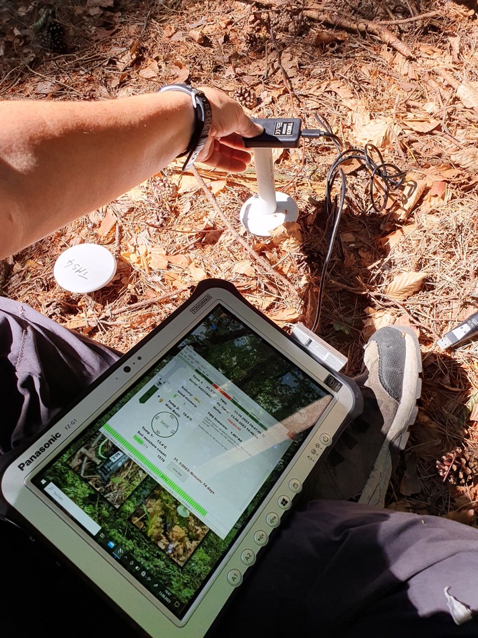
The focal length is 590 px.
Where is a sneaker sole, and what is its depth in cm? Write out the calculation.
Pixel: (398, 422)
Opposite edges: (373, 504), (414, 332)
Apparent size = √((414 − 373)² + (504 − 332)²) = 177 px
Real size ≈ 18.3 cm
Depth = focal length × real size / apparent size = 590 × 18.3 / 177 = 61.0 cm
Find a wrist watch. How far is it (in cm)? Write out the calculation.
Pixel: (198, 120)
Opposite edges: (191, 86), (192, 165)
Apparent size = √((192 − 191)² + (165 − 86)²) = 79 px
Real size ≈ 7.4 cm
Depth = focal length × real size / apparent size = 590 × 7.4 / 79 = 55.3 cm
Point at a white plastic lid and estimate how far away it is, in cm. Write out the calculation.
Pixel: (85, 268)
Opposite edges: (53, 274), (116, 262)
Apparent size = √((116 − 53)² + (274 − 262)²) = 64 px
Real size ≈ 8.1 cm
Depth = focal length × real size / apparent size = 590 × 8.1 / 64 = 74.7 cm
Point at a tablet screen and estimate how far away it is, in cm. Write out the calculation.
Pixel: (186, 455)
Opposite edges: (108, 550), (275, 350)
Apparent size = √((275 − 108)² + (550 − 350)²) = 261 px
Real size ≈ 21.3 cm
Depth = focal length × real size / apparent size = 590 × 21.3 / 261 = 48.1 cm
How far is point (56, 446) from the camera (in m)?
0.47
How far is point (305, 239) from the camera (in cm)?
75.5
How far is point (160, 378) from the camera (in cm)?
51.1
